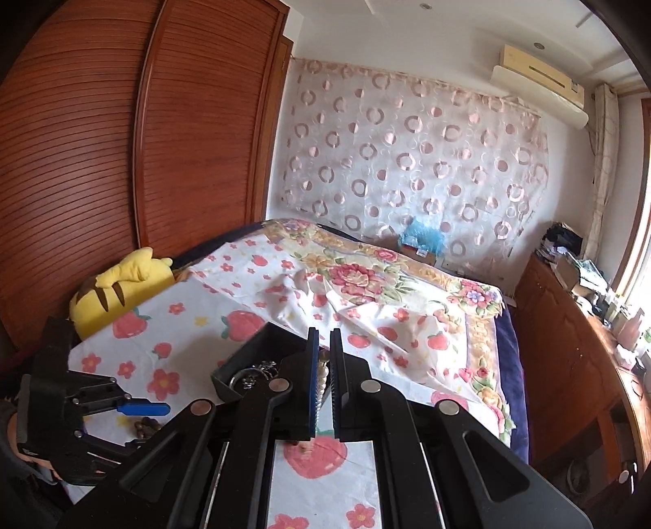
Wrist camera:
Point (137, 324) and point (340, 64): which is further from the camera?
Point (340, 64) is further away.

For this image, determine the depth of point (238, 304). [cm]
About 47cm.

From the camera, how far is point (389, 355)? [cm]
Estimated at 77cm.

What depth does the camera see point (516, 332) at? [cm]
It's about 149cm away.

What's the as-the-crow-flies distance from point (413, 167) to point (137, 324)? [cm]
The distance is about 201cm.

